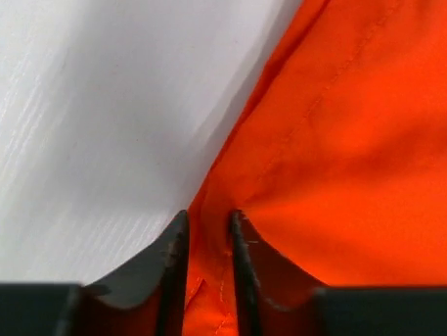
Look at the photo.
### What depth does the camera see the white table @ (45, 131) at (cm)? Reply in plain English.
In this image, the depth of the white table @ (45, 131) is roughly 13.4 cm.

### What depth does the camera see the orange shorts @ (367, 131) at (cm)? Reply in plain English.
In this image, the depth of the orange shorts @ (367, 131) is roughly 14.9 cm.

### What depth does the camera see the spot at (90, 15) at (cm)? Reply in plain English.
In this image, the depth of the spot at (90, 15) is roughly 12.5 cm.

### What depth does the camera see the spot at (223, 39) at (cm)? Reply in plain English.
In this image, the depth of the spot at (223, 39) is roughly 13.8 cm.

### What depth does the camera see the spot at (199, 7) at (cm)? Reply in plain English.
In this image, the depth of the spot at (199, 7) is roughly 13.2 cm.

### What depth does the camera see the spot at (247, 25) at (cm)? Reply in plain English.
In this image, the depth of the spot at (247, 25) is roughly 13.9 cm.

